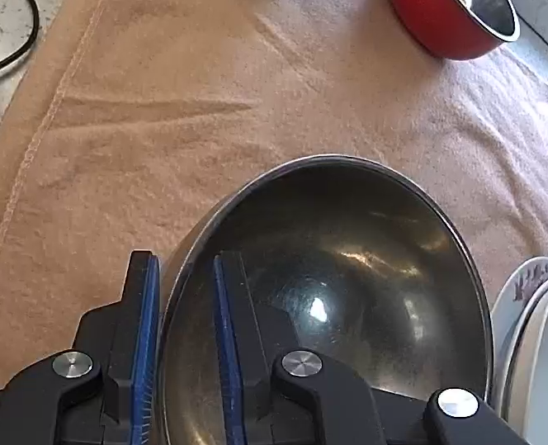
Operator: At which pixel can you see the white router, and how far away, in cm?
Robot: I can't see the white router here.
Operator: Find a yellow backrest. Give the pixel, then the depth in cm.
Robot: I'd need a view that shows the yellow backrest, and this one doesn't.
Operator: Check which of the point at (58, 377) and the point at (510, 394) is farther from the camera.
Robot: It would be the point at (510, 394).
